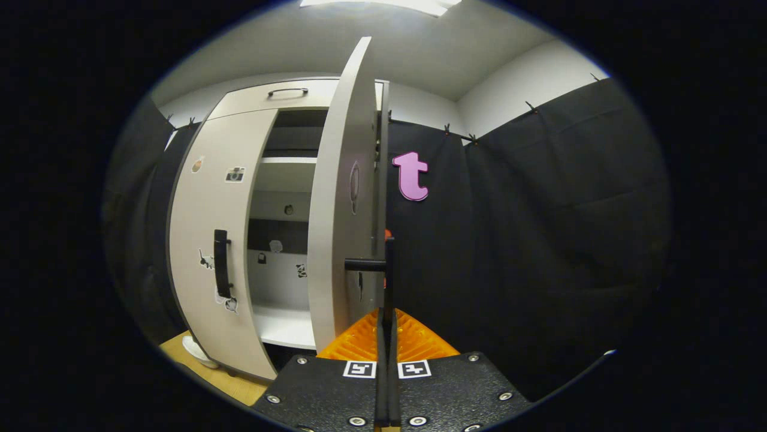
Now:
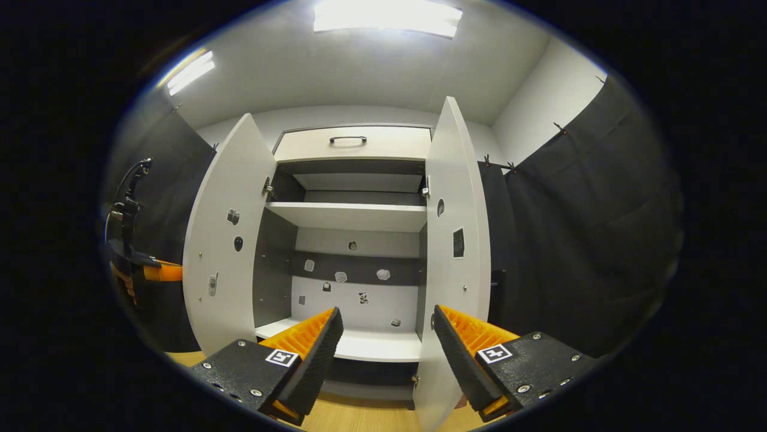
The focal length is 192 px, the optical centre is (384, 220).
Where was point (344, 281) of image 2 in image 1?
[280, 251]
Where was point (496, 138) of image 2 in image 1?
[460, 111]
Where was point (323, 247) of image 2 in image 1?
[257, 214]
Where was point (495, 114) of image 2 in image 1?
[464, 90]
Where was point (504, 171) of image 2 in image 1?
[465, 142]
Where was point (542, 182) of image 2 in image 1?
[505, 157]
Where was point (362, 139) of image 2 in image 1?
[303, 91]
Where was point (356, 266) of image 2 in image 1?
[292, 235]
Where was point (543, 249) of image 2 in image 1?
[501, 225]
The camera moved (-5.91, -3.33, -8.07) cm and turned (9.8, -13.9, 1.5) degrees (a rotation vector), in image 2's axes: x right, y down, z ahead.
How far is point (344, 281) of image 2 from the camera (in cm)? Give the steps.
Match in image 1: (280, 251)
Lens distortion: too large to triangulate
Depth ≈ 74.7 cm
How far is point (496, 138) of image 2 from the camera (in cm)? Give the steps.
Match in image 1: (460, 111)
Lens distortion: too large to triangulate
Depth ≈ 206.5 cm
